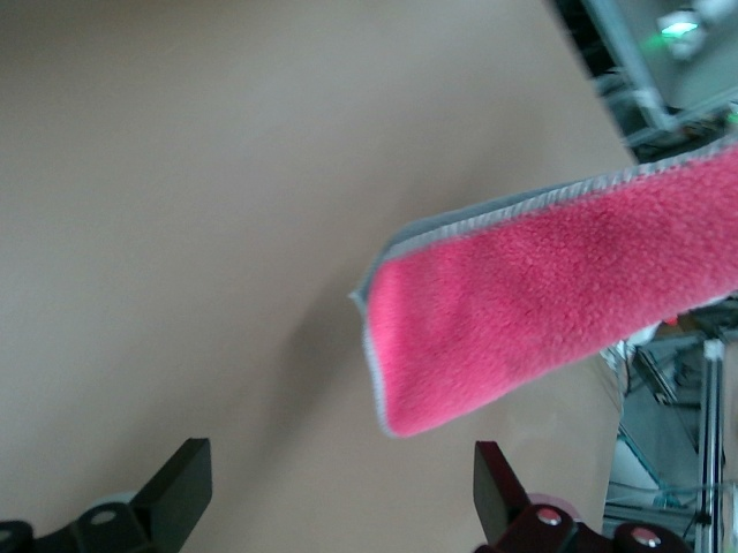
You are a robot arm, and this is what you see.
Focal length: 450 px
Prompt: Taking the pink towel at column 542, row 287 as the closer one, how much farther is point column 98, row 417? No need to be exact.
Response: about 3 inches

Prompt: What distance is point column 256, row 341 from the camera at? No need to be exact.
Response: about 19 inches

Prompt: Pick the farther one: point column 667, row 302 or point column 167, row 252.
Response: point column 167, row 252

